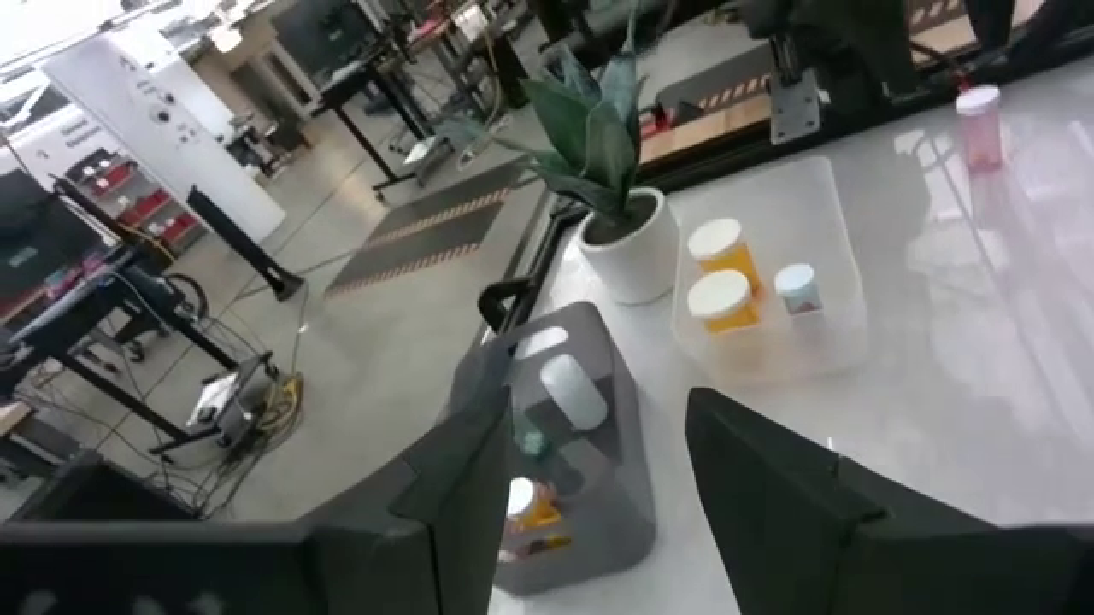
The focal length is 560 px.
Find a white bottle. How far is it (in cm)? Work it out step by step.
Location: (568, 383)
Edge pixels: (549, 359), (598, 425)
Size in pixels = sqrt((598 - 549)**2 + (425 - 359)**2) = 82 px
Real size ~ 6.9 cm
Depth = focal length * real size / size in pixels = 560 * 6.9 / 82 = 47.1 cm
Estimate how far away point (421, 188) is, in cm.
442.1
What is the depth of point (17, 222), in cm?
241.3
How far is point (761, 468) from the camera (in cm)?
7.6
